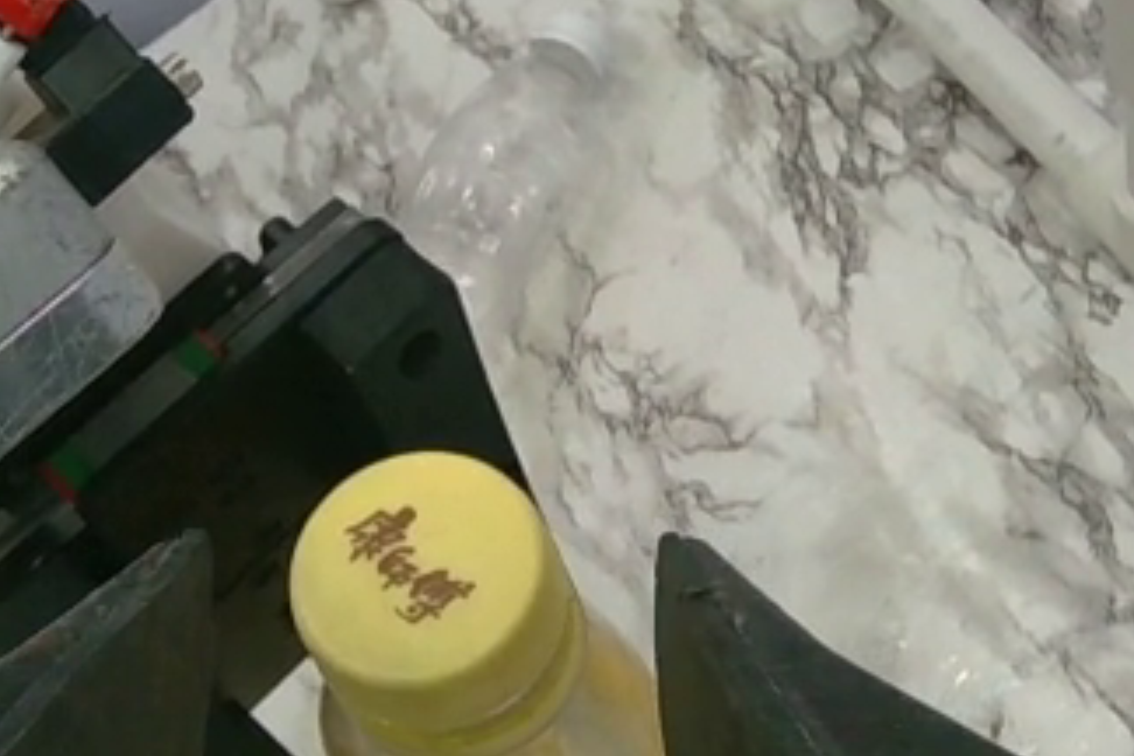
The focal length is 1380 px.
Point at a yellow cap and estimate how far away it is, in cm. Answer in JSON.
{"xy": [428, 589], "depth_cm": 14.7}
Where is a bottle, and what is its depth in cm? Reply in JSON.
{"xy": [516, 152], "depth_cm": 57.7}
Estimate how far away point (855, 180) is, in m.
0.528
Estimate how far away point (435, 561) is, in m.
0.148
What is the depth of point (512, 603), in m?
0.145
